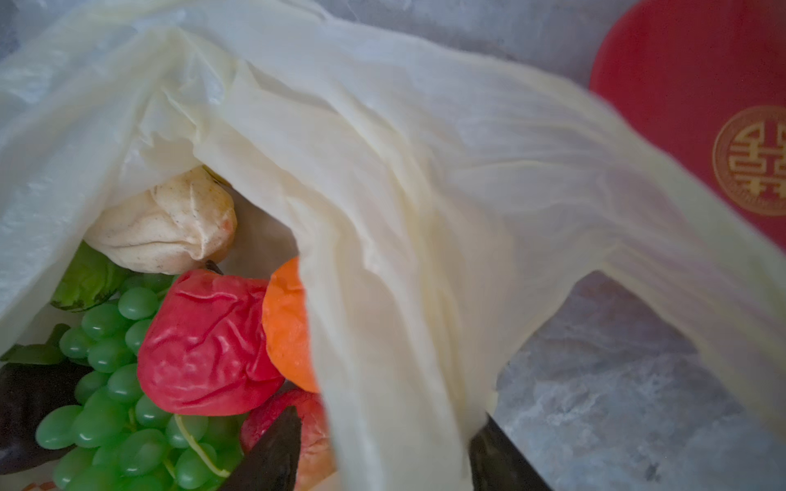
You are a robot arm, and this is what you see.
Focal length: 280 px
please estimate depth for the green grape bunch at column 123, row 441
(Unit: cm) 13.3 cm
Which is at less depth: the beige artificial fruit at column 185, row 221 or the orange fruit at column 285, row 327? The orange fruit
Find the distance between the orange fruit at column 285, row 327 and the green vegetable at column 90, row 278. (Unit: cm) 12.5 cm
